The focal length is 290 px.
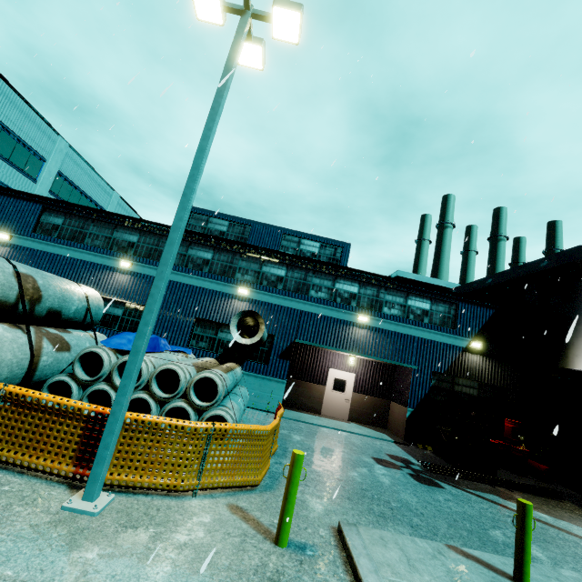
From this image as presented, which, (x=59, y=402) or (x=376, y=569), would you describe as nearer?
(x=376, y=569)

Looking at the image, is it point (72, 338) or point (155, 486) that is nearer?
point (155, 486)

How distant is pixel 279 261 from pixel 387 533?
11.7m

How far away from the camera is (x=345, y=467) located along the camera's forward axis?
8.55 metres

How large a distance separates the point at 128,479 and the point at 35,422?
1.88 m

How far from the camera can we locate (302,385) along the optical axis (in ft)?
52.0

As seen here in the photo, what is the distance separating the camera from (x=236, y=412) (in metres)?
8.95

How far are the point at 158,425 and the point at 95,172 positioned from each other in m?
30.3

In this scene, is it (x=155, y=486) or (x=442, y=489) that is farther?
(x=442, y=489)

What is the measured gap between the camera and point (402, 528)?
5809mm

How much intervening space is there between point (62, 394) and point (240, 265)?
8.80m

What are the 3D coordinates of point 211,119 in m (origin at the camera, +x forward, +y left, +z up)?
(5.79, 1.58, 3.41)

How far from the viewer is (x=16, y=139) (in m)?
19.5

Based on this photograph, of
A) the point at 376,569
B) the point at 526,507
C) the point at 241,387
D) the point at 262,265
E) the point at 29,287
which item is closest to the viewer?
the point at 376,569

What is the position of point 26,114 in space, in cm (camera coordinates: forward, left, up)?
(1975, 1793, 1200)

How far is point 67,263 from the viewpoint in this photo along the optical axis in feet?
47.0

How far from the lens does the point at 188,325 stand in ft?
46.3

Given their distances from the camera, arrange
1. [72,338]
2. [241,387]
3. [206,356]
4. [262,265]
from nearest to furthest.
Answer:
[72,338] → [241,387] → [206,356] → [262,265]

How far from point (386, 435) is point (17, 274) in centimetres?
1570

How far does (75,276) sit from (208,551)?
14.5 meters

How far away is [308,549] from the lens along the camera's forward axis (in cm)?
454

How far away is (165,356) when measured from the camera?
33.2ft

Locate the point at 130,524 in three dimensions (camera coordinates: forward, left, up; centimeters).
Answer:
(421, 232, -338)
